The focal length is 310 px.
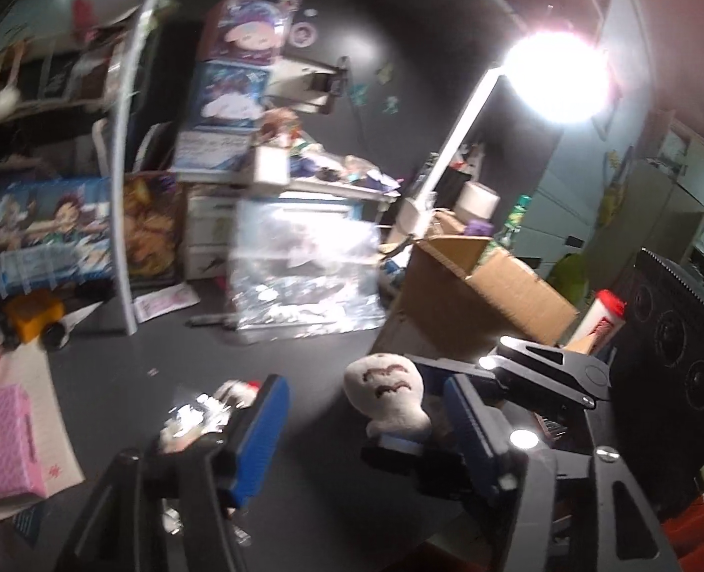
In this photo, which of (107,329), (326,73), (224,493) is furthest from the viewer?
(326,73)

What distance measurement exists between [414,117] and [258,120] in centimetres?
39.9

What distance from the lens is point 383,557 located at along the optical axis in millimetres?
185

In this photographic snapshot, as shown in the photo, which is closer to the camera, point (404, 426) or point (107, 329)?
point (404, 426)

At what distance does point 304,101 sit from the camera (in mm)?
494

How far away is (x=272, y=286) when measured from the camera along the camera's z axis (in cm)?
37.4

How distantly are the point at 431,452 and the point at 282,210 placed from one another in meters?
0.35

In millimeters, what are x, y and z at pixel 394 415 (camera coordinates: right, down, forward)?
(17, 53, 117)

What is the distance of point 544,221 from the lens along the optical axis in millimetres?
999

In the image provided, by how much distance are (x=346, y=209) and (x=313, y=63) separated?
0.948 feet

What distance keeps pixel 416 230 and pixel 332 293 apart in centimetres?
24.0

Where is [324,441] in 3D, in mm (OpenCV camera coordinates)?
(-29, 151, 273)

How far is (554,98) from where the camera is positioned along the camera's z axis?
365mm

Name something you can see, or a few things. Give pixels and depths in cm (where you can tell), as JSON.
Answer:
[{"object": "open corrugated cardboard box", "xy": [473, 291], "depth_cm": 23.3}, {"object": "white desk lamp", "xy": [554, 75], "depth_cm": 31.7}, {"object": "dark matte tabletop", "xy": [288, 361], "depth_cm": 34.4}, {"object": "plush toy", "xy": [391, 393], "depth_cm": 11.9}, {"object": "pink padded envelope", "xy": [5, 441]}]

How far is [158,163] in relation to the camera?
1.023ft

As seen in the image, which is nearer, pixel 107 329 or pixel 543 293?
pixel 107 329

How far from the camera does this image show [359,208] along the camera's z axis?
47.3 centimetres

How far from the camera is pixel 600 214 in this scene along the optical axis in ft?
5.93
